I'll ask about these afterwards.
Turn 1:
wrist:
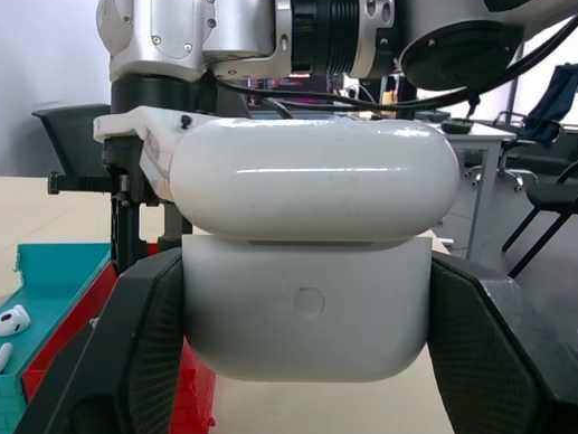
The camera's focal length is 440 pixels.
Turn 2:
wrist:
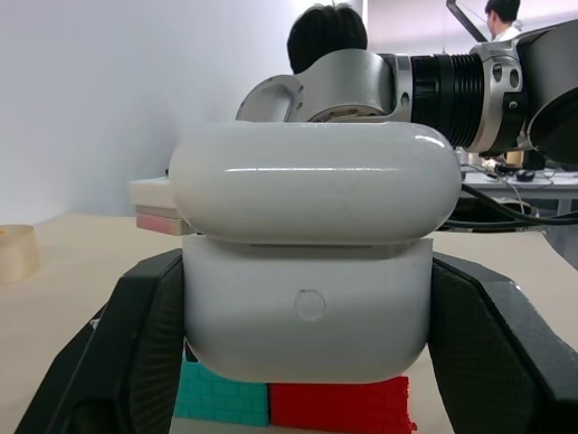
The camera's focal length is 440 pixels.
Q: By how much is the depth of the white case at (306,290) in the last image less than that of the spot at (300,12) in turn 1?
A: 7 inches
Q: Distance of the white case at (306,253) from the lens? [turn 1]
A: 3 inches
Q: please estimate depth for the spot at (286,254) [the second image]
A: 3 inches
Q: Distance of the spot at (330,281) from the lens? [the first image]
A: 3 inches
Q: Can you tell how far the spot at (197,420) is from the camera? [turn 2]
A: 10 inches
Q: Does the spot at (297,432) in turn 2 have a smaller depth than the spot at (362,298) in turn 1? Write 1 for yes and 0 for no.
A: 0
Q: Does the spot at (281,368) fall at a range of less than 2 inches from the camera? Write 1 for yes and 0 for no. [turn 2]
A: 0
